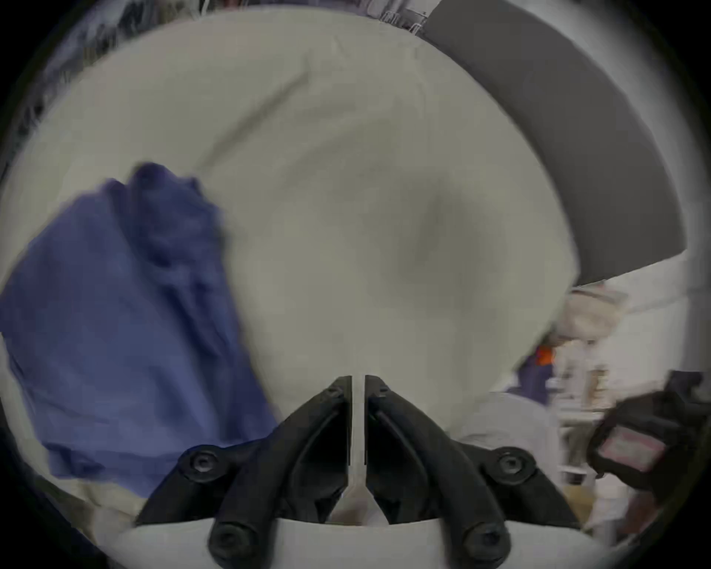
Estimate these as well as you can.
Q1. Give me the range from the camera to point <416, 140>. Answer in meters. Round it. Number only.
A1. 0.19

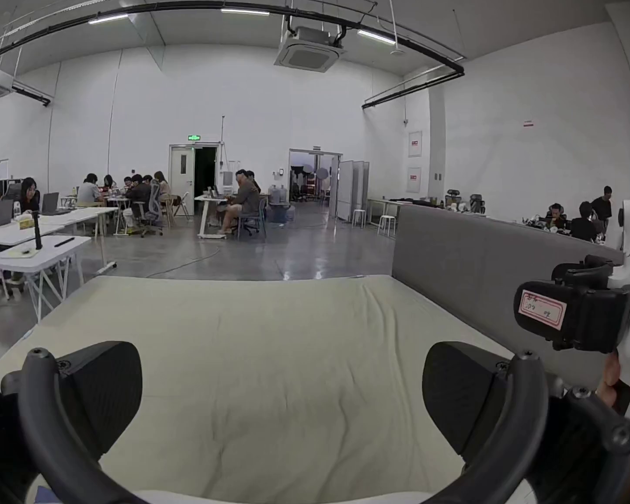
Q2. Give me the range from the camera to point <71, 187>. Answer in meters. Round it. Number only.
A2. 4.82

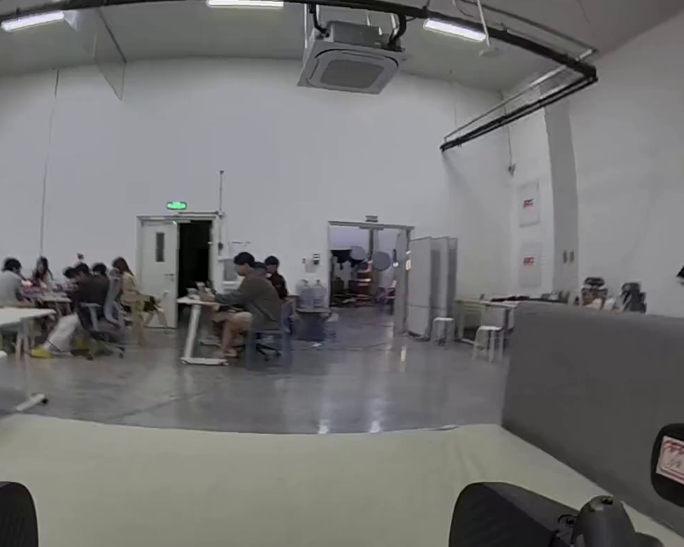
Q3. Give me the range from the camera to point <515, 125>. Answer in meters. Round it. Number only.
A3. 8.20

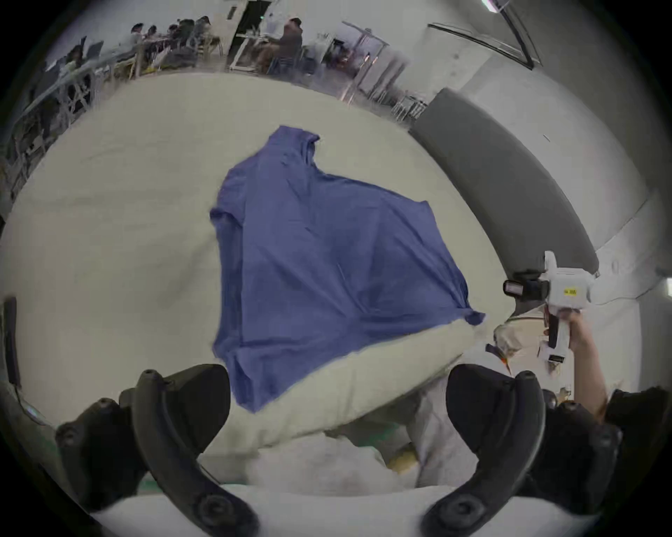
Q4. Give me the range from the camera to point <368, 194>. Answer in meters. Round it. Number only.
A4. 0.47

